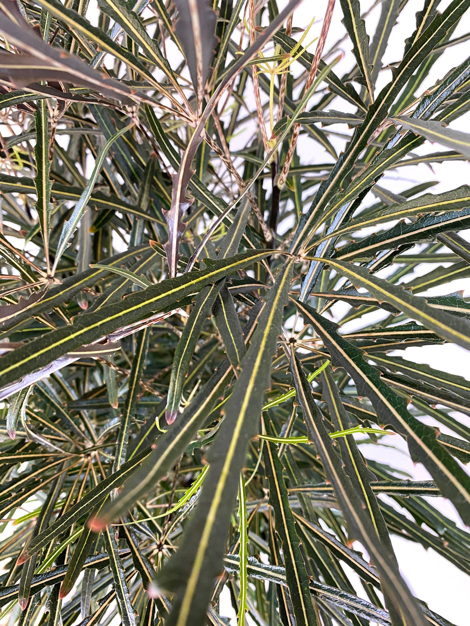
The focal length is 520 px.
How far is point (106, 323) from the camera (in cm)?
21.3
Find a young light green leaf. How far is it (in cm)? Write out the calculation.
Location: (84, 198)
Edges: (52, 270), (130, 124)
Apparent size = √((130 - 52)² + (270 - 124)²) = 166 px
True size ≈ 9.5 cm
Depth = focal length × true size / apparent size = 520 × 9.5 / 166 = 29.8 cm
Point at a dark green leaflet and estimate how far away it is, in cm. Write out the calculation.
Location: (173, 440)
Edges: (100, 526), (260, 303)
Apparent size = √((260 - 100)² + (526 - 303)²) = 274 px
True size ≈ 10.4 cm
Depth = focal length × true size / apparent size = 520 × 10.4 / 274 = 19.7 cm
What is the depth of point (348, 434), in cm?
25.8
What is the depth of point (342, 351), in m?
0.24
